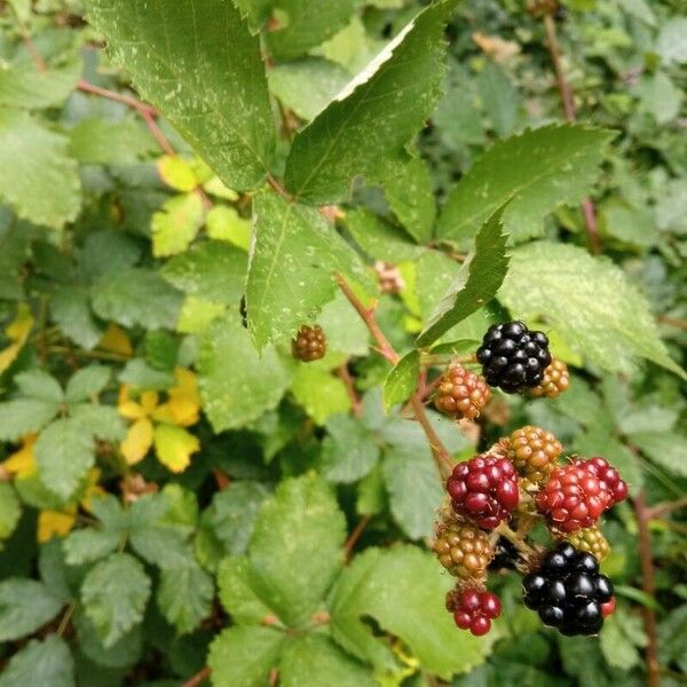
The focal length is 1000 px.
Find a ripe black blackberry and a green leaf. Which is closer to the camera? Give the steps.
Ripe black blackberry: at (568, 591), depth ≈ 23.5 cm
Green leaf: at (584, 303), depth ≈ 29.3 cm
Compare the depths: 23.5 < 29.3
Closer: ripe black blackberry
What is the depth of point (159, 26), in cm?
22.2
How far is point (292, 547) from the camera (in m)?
0.350
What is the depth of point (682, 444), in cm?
43.6
